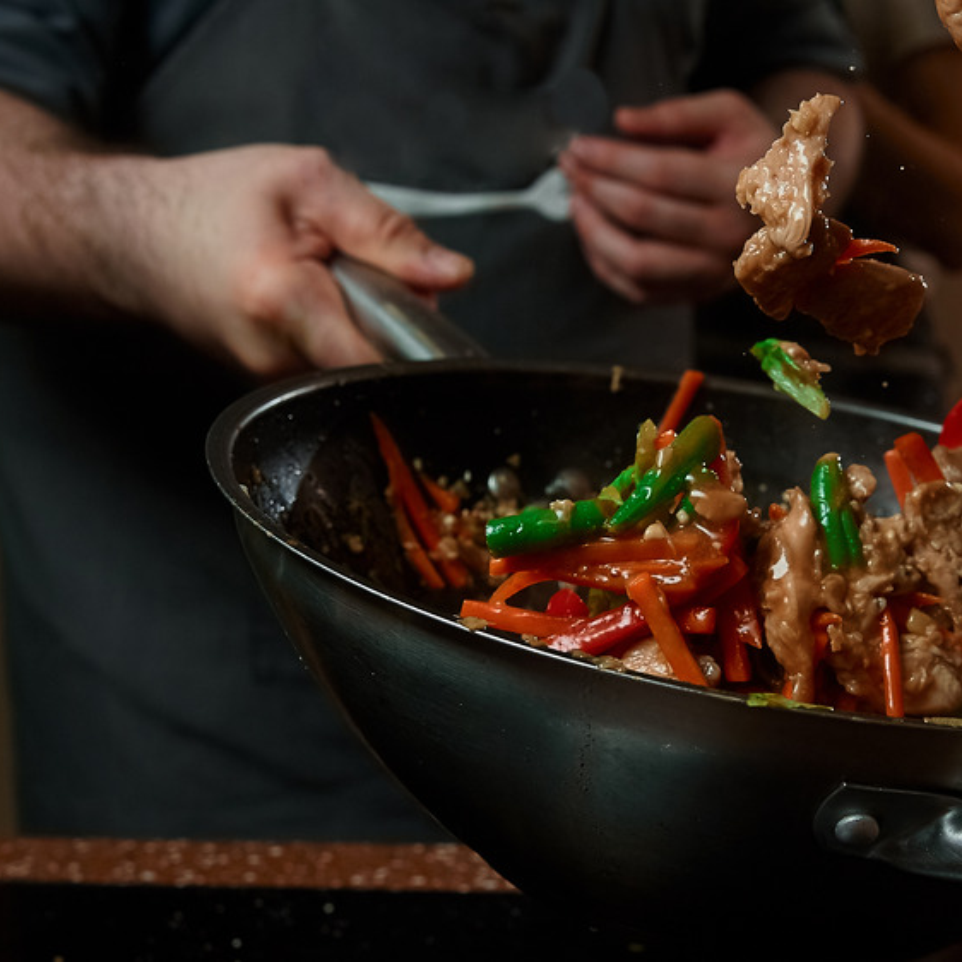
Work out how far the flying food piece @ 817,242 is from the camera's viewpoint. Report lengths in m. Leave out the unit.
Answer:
0.520
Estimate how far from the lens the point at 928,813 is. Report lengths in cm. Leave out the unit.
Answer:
45.9
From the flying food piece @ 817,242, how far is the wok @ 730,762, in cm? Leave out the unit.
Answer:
15.7
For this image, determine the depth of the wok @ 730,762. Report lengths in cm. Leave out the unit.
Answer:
45.8
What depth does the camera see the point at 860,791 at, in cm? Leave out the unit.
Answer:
45.7
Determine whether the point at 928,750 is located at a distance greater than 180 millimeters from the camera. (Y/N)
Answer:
Y
